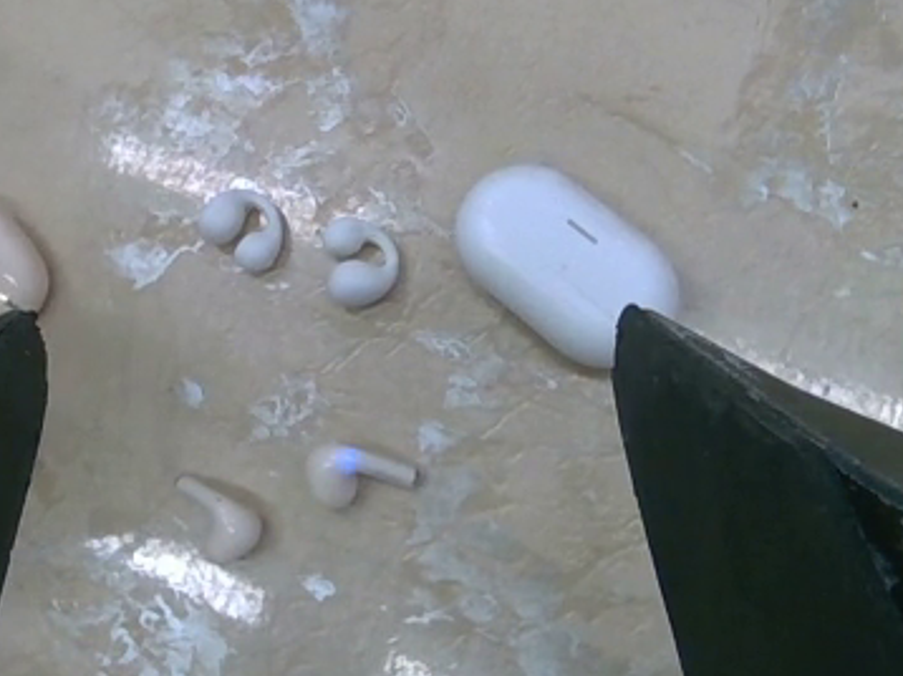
<question>tool tip to the white oval case seen at (563, 258), distance please</question>
<answer>approx. 0.135 m</answer>
